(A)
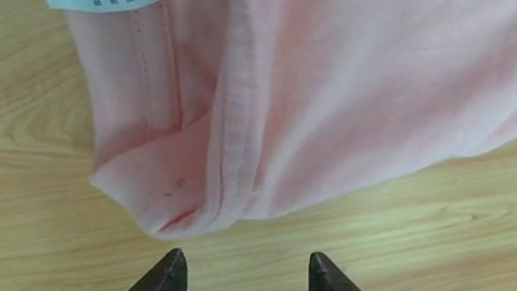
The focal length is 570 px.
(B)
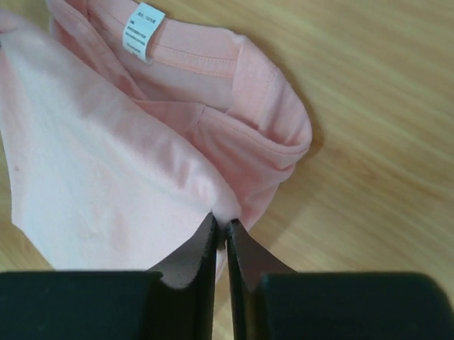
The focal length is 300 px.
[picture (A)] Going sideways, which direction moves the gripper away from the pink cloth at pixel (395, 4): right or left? Left.
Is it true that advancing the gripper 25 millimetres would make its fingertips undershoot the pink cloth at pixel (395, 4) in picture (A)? Yes.
